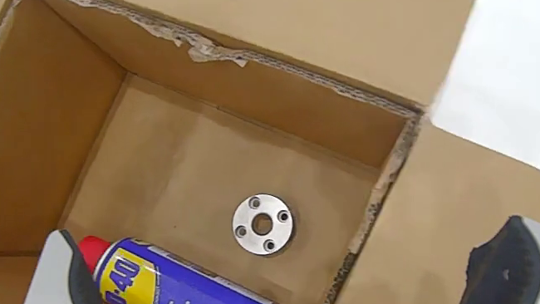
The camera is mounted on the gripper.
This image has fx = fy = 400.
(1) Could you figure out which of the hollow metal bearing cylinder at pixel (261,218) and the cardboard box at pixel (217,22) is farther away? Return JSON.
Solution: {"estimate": "hollow metal bearing cylinder"}
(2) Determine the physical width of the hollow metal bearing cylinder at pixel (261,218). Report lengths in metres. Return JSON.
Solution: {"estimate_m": 0.057}
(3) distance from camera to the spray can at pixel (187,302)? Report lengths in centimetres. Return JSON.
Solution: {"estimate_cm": 33.0}
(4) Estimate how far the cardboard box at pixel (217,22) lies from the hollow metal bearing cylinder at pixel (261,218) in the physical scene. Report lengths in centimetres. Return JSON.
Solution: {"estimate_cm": 18.2}
